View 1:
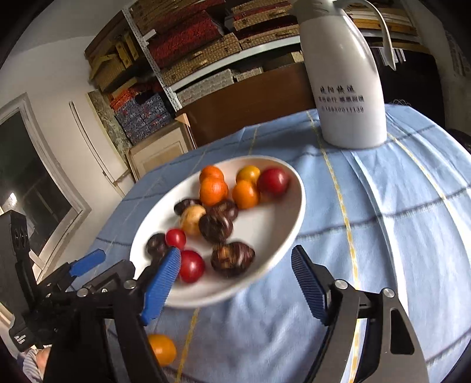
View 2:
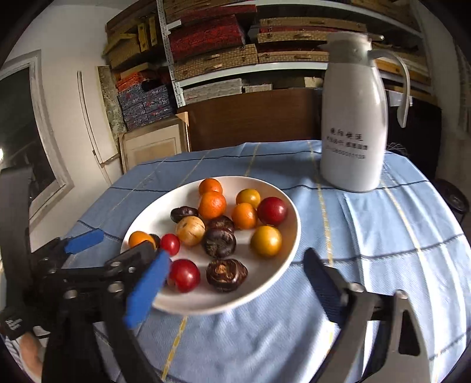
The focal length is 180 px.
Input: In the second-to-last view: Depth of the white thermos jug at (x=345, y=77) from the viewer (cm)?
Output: 18.8
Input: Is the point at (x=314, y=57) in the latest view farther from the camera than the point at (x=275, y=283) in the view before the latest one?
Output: yes
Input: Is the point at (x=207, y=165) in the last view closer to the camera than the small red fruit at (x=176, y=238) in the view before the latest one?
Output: no
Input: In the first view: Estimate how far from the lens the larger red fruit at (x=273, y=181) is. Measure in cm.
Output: 21.1
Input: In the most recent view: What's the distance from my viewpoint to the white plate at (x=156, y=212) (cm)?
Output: 30.7
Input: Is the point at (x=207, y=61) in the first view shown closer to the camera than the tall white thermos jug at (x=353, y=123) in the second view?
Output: no
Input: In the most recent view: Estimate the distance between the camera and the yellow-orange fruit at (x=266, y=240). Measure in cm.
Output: 19.8
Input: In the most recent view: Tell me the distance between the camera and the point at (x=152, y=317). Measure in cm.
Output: 16.7
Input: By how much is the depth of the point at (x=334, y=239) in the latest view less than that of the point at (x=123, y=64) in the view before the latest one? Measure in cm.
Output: 67.1
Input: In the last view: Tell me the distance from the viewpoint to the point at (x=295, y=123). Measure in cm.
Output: 99.1
